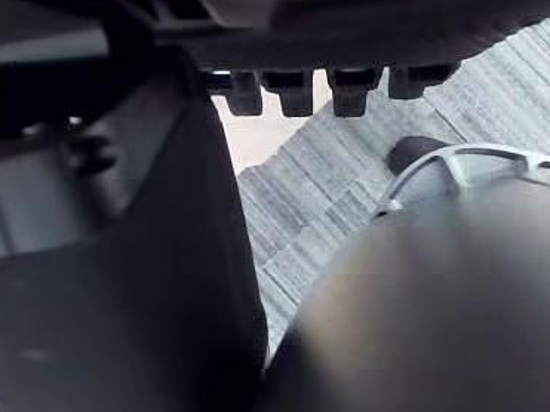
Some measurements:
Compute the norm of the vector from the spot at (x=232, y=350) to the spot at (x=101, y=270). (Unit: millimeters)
24 mm
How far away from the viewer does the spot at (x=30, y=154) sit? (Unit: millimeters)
44 mm
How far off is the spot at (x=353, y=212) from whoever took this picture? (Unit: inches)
23.6 in
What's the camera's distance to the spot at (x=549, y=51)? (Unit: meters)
0.518 m
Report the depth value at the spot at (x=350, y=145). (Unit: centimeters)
58.7 cm
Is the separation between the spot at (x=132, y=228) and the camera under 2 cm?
no
